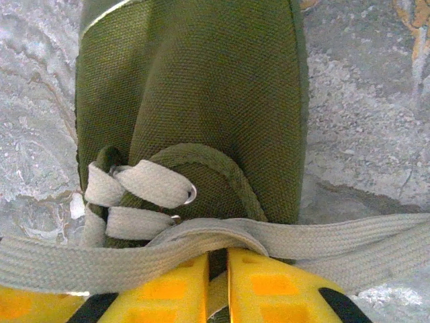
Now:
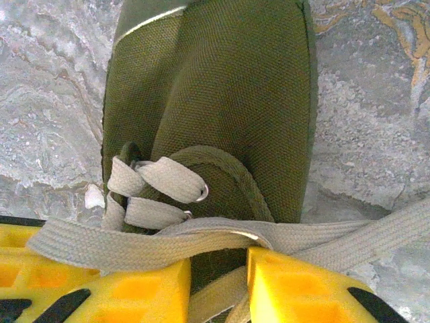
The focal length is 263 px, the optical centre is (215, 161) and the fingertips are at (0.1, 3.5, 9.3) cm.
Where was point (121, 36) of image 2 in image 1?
[85, 28]
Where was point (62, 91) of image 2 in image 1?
[37, 96]
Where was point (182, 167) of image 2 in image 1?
[164, 169]
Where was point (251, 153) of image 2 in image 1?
[240, 146]
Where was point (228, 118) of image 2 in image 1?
[210, 111]
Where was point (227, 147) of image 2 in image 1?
[213, 142]
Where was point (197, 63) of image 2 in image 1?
[172, 52]
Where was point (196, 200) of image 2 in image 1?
[184, 203]
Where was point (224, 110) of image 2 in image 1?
[204, 102]
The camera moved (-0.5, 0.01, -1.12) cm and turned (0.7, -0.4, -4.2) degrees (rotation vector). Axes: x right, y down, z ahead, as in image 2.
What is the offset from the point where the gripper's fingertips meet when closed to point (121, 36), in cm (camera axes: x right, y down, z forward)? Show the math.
In image 1: (85, 28)
Lens distortion: small
With the camera's turn undone = (85, 28) rotated by (-0.7, 0.4, 4.2) degrees = (98, 23)
Disparity in x = 98 - 121 = -23 px
Pixels from centre = 98 - 215 = -117 px
Depth = (focal length · move right - pixels from centre · move ahead) / disparity = (263 · (-0.5) - (-117) · (-1.12)) / (-23) = (-131.5 - 131.04) / (-23) = -262.54 / (-23) = 11.4 cm
Right of the camera = (x - centre x) · depth / focal length = (121 - 215) · 11.4 / 263 = -4.1 cm
Down from the camera = (y - centre y) · depth / focal length = (36 - 161) · 11.4 / 263 = -5.4 cm
Offset = (right, down, depth) - fingertips = (-4.1, -5.4, 11.4) - (0.1, 3.5, 9.3) = (-4.2, -8.9, 2.1) cm
Would the fingertips close on that exact spot? no
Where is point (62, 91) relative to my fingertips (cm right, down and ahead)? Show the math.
In image 1: (37, 96)
Lens distortion: small
With the camera's turn undone = (37, 96) rotated by (-0.7, 0.4, 4.2) degrees = (45, 87)
Disparity in x = 45 - 62 = -17 px
Pixels from centre = 45 - 215 = -170 px
Depth = (focal length · move right - pixels from centre · move ahead) / disparity = (263 · (-0.5) - (-170) · (-1.12)) / (-17) = (-131.5 - 190.4) / (-17) = -321.9 / (-17) = 18.9 cm
Right of the camera = (x - centre x) · depth / focal length = (62 - 215) · 18.9 / 263 = -11.0 cm
Down from the camera = (y - centre y) · depth / focal length = (91 - 161) · 18.9 / 263 = -5.0 cm
Offset = (right, down, depth) - fingertips = (-11.0, -5.0, 18.9) - (0.1, 3.5, 9.3) = (-11.1, -8.5, 9.6) cm
Would the fingertips close on that exact spot? no
